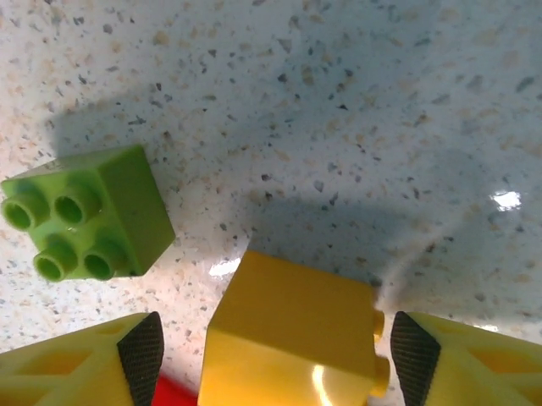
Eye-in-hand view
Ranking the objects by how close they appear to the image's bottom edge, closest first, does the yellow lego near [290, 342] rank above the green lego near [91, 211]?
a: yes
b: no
a: yes
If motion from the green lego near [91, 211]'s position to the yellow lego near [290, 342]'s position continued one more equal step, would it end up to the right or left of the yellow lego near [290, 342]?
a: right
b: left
a: right
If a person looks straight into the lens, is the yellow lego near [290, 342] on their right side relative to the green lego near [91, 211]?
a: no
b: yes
a: no
